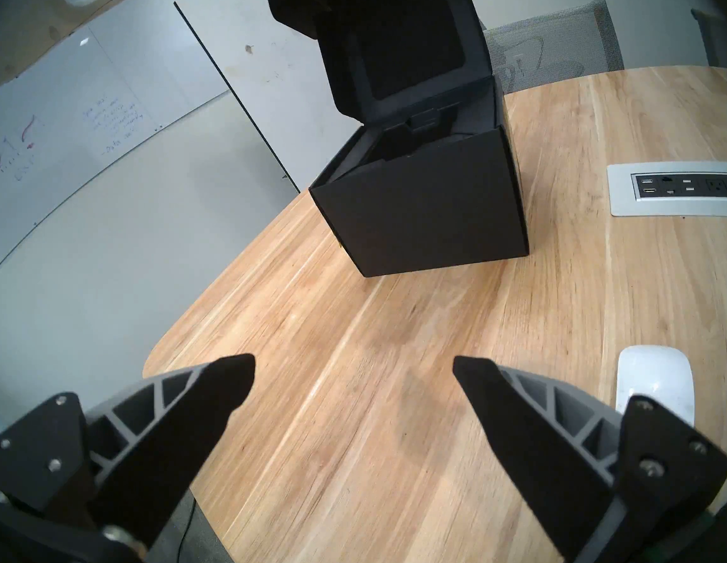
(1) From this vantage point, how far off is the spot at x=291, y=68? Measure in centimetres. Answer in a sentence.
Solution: The camera is separated from the spot at x=291, y=68 by 195.2 centimetres.
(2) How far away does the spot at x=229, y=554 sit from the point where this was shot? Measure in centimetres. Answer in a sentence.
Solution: Measured from the camera, the spot at x=229, y=554 is 23.7 centimetres away.
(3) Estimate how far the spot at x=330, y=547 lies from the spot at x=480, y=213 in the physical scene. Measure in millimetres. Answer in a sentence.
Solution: The distance from the spot at x=480, y=213 to the spot at x=330, y=547 is 337 millimetres.
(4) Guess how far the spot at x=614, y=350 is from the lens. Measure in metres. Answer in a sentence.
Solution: The camera sees the spot at x=614, y=350 at a depth of 0.226 metres.
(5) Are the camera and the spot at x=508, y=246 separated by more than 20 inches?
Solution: nope
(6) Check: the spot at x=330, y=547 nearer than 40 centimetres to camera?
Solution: yep
